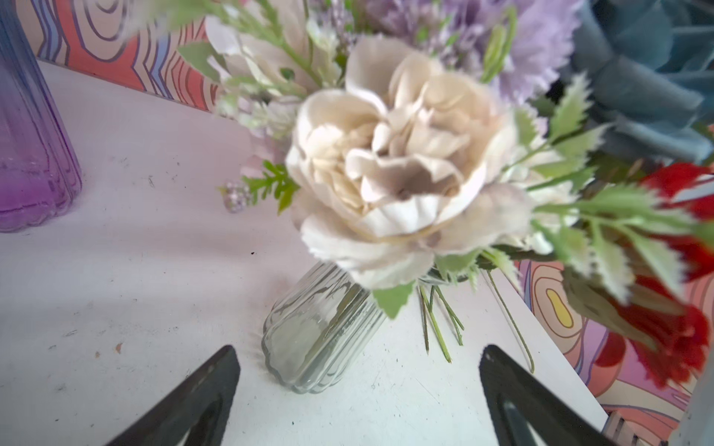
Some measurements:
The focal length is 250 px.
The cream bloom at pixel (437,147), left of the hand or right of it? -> Right
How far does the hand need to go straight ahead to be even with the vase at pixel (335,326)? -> About 9 cm
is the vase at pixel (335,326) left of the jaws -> Yes
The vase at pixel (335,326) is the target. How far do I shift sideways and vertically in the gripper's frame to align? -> 2 cm left, then 8 cm down
